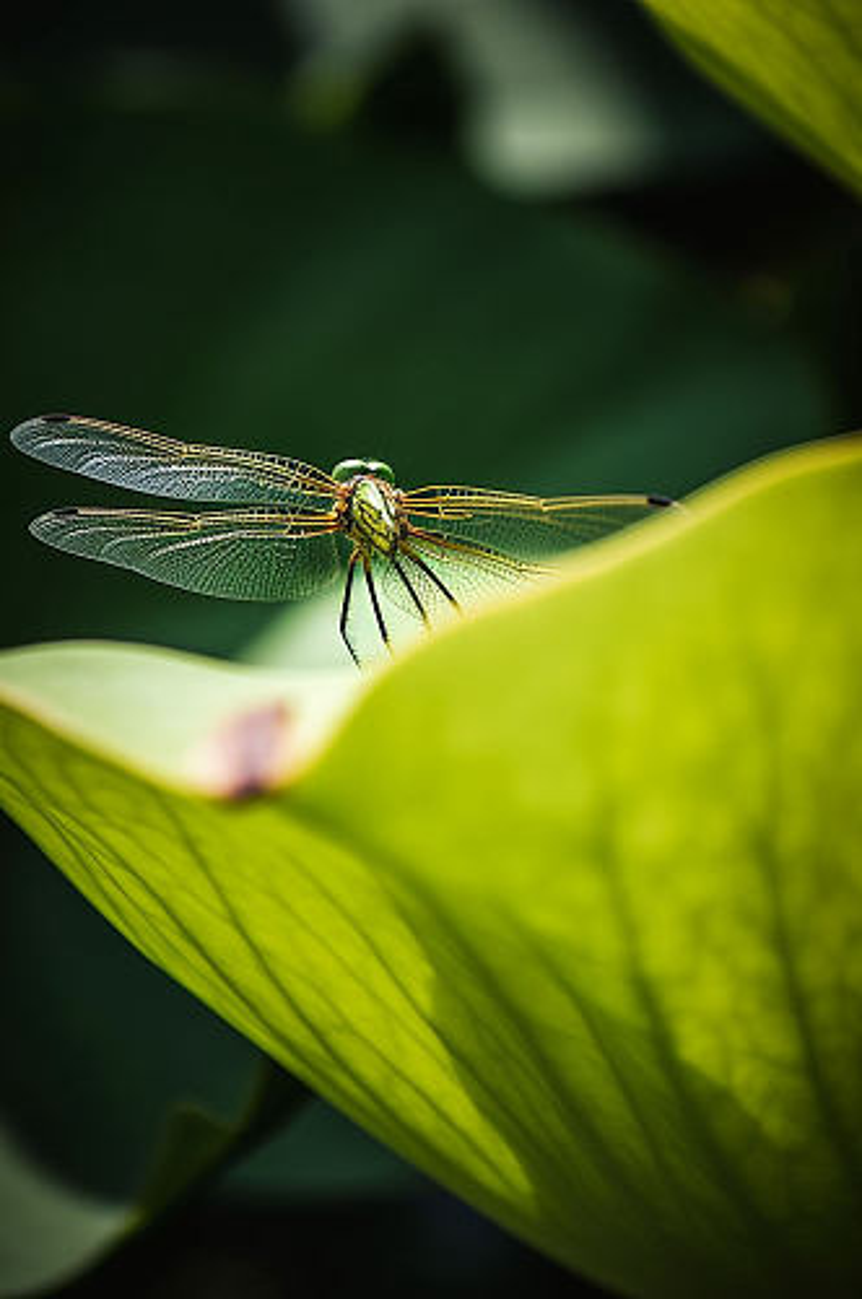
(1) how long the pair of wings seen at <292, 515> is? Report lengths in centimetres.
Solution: The real-world length of the pair of wings seen at <292, 515> comes to approximately 6.8 cm.
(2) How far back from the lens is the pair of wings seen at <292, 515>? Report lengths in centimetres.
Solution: Along the camera's viewing axis, the pair of wings seen at <292, 515> is 24.2 cm out.
